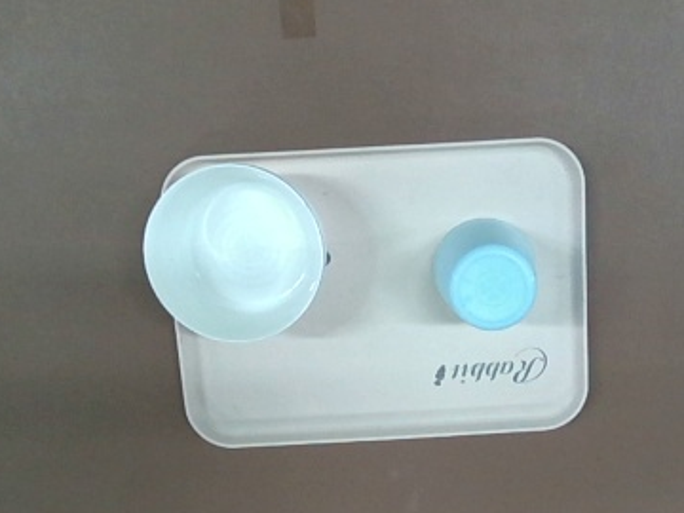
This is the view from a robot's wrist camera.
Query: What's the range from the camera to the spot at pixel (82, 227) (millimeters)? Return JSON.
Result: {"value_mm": 569}
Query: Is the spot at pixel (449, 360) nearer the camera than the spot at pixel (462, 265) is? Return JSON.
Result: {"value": false}
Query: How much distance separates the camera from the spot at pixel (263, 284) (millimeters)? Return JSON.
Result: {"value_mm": 544}
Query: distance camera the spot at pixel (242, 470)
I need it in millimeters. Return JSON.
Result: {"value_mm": 581}
